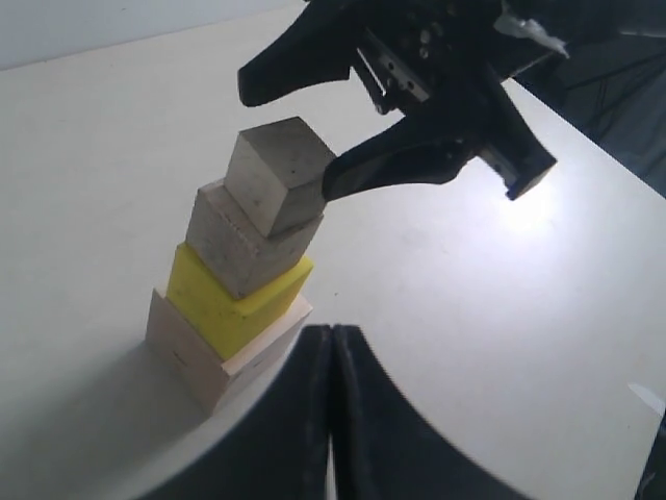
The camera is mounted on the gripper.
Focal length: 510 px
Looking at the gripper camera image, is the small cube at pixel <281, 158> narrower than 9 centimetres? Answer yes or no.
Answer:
yes
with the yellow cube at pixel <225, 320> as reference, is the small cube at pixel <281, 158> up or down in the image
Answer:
up
